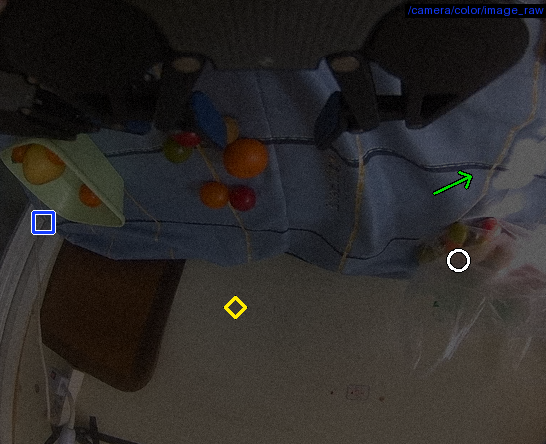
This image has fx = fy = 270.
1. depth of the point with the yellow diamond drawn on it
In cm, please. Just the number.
41.5
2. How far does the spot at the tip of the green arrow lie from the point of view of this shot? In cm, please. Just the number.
19.7
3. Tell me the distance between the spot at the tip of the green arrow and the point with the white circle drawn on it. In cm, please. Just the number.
9.8
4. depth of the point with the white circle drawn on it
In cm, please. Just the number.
24.4
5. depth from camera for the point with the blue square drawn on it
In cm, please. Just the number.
50.5
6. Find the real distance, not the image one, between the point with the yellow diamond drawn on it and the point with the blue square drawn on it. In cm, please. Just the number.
55.8
